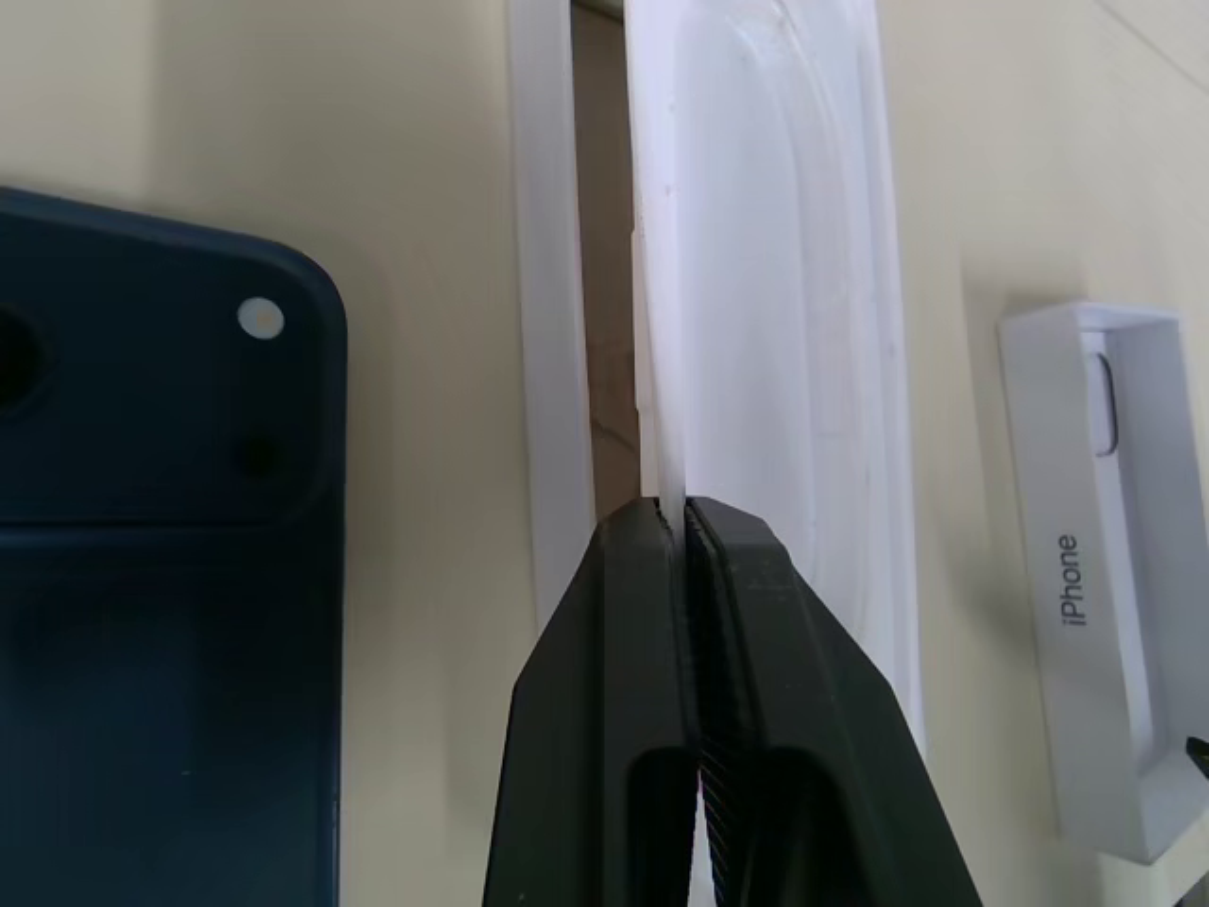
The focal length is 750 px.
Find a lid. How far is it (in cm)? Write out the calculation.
Location: (1107, 626)
Edges: (1085, 303), (1155, 861)
Size in pixels = √((1155 - 1085)² + (861 - 303)²) = 562 px
Real size ≈ 18.5 cm
Distance from the camera = focal length · real size / size in pixels = 750 · 18.5 / 562 = 24.7 cm
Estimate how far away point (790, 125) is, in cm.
16.6
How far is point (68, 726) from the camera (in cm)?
9.3
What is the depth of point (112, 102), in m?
0.10
